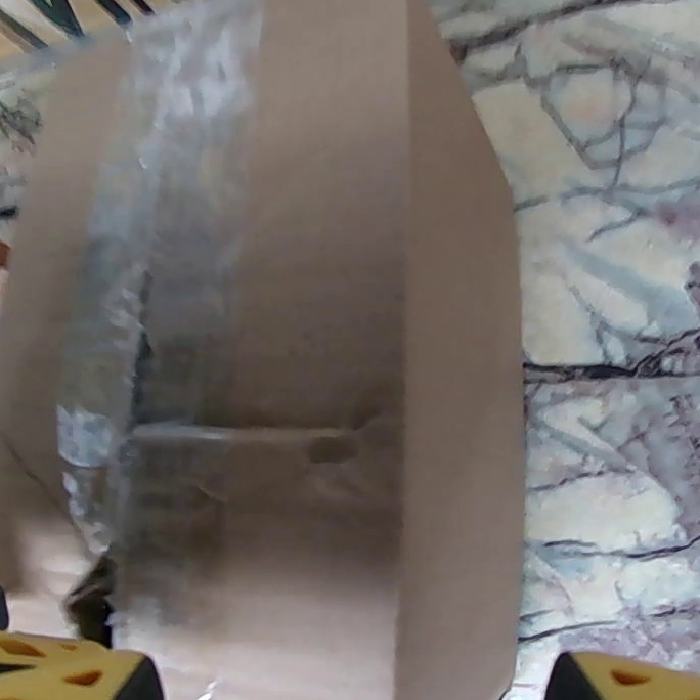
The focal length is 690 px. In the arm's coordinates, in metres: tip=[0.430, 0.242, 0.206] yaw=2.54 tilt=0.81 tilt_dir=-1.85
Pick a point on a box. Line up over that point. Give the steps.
Box: at (317, 569)
Going straight down, the gripper lands at: (487, 555)
Error right in the picture ≈ -0.025 m
Error up in the picture ≈ 0.003 m
Picture right, in the arm's axes = (cos(yaw), sin(yaw)) = (cos(2.54), sin(2.54)) = (-0.824, 0.566)
Picture up, in the arm's axes = (-sin(yaw), cos(yaw)) = (-0.566, -0.824)
Move = error right * picture right + error up * picture up = -0.025 * (-0.824, 0.566) + 0.003 * (-0.566, -0.824) = (0.019, -0.017) m
Goal = tip + move = (0.430, 0.242) + (0.019, -0.017) = (0.449, 0.225) m
Length of the move = sqrt(0.019^2 + (-0.017)^2) = 0.025 m
Lined up before the move (within 0.02 m)? 0.025 >= 0.02, so no
